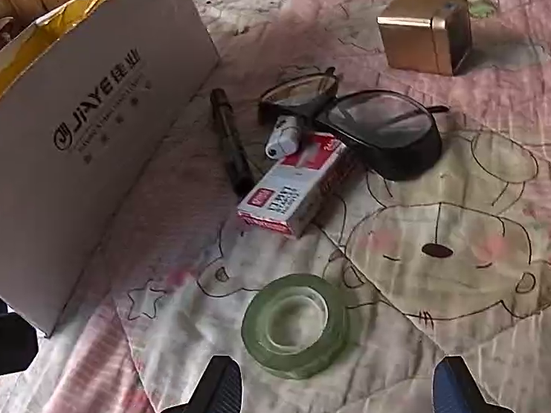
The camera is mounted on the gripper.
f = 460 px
the green tape roll real width (mm):
48
the green tape roll depth estimate (mm):
205
